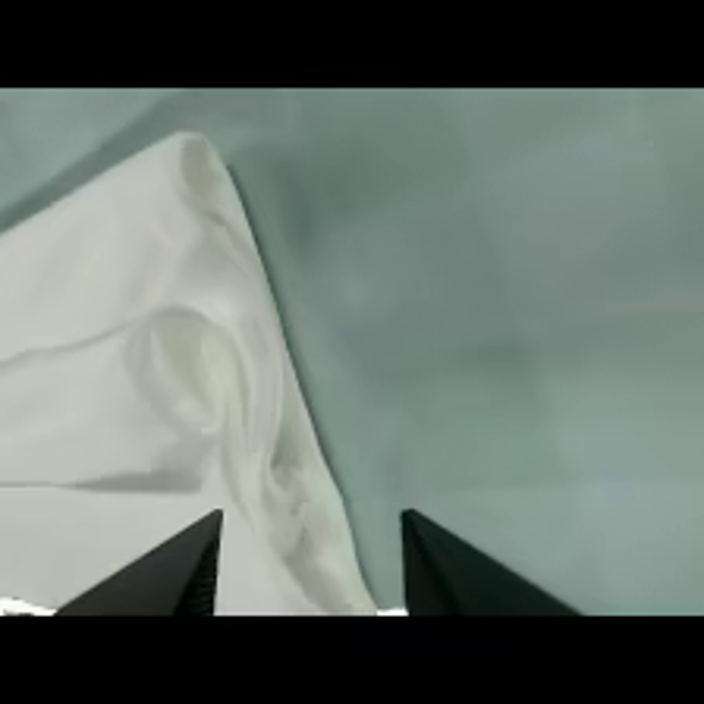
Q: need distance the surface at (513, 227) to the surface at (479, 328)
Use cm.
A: 2.8 cm.
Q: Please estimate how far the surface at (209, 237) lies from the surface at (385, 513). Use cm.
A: 10.8 cm.
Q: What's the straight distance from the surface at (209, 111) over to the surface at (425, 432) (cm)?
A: 11.6 cm.
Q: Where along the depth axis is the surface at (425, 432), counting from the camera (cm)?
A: 21.6 cm.
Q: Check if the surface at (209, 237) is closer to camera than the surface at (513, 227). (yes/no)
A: No.
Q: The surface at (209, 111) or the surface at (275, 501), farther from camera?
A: The surface at (275, 501).
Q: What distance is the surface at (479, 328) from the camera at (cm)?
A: 19.2 cm.
